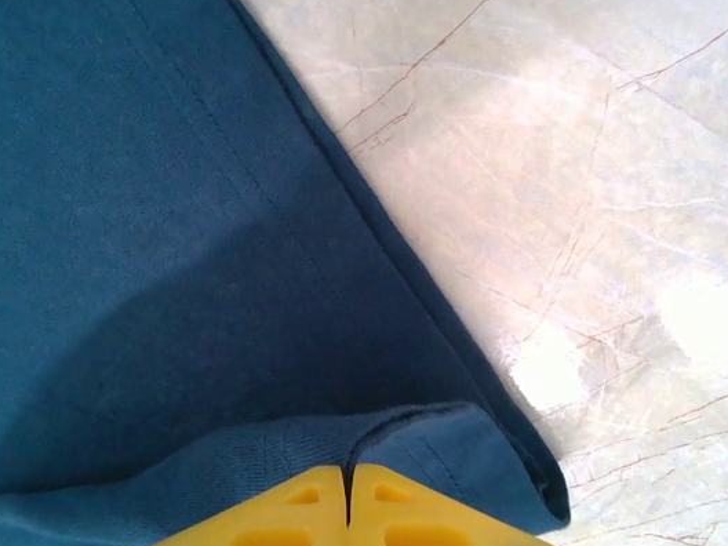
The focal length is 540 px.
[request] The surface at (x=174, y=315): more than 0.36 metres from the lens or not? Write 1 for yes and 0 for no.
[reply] 0
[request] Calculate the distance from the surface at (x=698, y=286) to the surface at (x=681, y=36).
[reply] About 0.058 metres
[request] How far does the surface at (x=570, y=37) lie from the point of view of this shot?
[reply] About 0.119 metres
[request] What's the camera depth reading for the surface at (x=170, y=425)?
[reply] About 0.174 metres
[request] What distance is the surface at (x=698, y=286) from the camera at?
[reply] About 0.136 metres
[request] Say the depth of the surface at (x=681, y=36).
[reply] About 0.116 metres
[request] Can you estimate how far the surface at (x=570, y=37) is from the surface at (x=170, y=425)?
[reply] About 0.158 metres
